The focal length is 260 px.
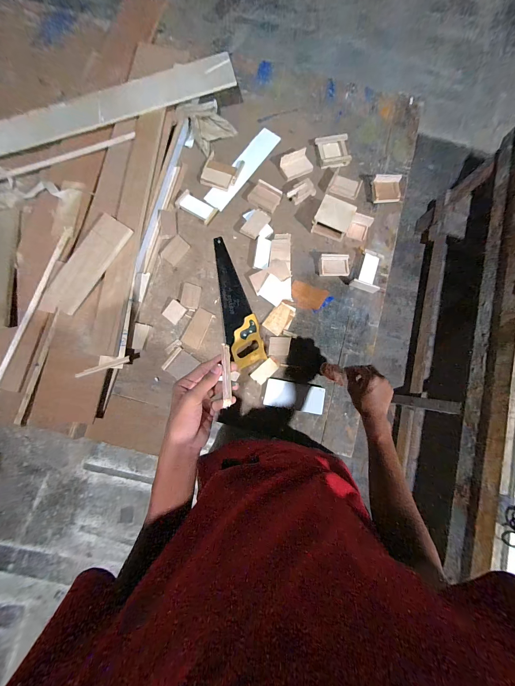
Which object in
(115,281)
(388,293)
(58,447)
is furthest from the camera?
(388,293)

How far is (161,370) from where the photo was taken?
2.467 feet

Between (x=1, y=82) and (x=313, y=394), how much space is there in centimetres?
139.5

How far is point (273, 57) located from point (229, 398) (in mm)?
2604

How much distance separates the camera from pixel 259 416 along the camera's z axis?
74.2 centimetres

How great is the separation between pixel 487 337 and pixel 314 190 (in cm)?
82.3

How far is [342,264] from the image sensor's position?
2.554 ft

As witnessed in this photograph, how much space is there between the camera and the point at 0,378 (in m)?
0.723

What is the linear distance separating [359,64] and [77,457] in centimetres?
320.1

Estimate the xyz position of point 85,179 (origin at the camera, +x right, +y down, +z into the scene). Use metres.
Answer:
(-0.518, -0.492, 0.779)

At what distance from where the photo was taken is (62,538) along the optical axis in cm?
136.7

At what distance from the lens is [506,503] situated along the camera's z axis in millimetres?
758

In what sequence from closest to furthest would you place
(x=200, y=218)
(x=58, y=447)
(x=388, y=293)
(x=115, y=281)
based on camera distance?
(x=115, y=281) → (x=200, y=218) → (x=58, y=447) → (x=388, y=293)

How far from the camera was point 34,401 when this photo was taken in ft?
2.267

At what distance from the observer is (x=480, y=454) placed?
2.864 feet

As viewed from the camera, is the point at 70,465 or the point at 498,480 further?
the point at 70,465

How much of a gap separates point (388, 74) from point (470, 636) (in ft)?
9.545

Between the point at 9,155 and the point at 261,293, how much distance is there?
0.896 metres

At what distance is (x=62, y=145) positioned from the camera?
2.595 ft

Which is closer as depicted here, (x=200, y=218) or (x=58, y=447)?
(x=200, y=218)

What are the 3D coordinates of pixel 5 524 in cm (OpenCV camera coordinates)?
(-131.7, 94.7, 135.6)

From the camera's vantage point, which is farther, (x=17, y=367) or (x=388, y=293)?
(x=388, y=293)

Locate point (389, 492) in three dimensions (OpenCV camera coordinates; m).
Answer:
(0.242, 0.274, 0.476)
